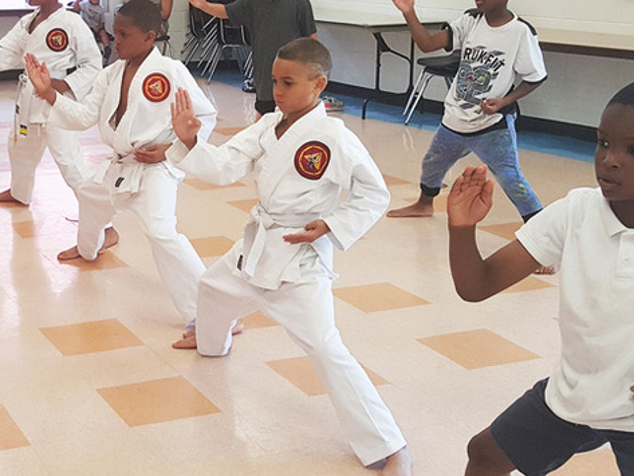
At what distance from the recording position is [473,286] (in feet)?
6.63

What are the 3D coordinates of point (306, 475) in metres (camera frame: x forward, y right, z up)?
(2.79, -0.03, -0.60)

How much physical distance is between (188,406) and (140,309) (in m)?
0.93

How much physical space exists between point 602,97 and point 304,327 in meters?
5.50

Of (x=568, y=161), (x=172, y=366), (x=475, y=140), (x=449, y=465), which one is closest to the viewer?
(x=449, y=465)

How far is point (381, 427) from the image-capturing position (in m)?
2.79

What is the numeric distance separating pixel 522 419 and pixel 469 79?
123 inches

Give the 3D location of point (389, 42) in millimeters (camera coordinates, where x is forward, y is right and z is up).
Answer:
(9703, 625, 1701)

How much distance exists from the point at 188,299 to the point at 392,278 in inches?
41.7

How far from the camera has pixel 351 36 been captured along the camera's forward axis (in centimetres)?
1012

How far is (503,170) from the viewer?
16.4 ft

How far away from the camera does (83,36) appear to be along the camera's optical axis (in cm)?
517

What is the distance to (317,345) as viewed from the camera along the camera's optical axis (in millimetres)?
2836

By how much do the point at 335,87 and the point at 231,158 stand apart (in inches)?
299

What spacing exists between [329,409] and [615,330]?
4.64 ft

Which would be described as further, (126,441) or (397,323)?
(397,323)

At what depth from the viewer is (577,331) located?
1976 millimetres

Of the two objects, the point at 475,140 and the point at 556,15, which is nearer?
the point at 475,140

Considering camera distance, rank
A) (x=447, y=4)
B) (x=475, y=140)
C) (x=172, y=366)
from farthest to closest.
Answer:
(x=447, y=4), (x=475, y=140), (x=172, y=366)

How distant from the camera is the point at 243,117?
867 centimetres

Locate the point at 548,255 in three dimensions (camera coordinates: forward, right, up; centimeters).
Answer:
(201, 42, -3)

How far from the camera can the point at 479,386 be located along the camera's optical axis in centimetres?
343

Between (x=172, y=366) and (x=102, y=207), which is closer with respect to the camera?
(x=172, y=366)
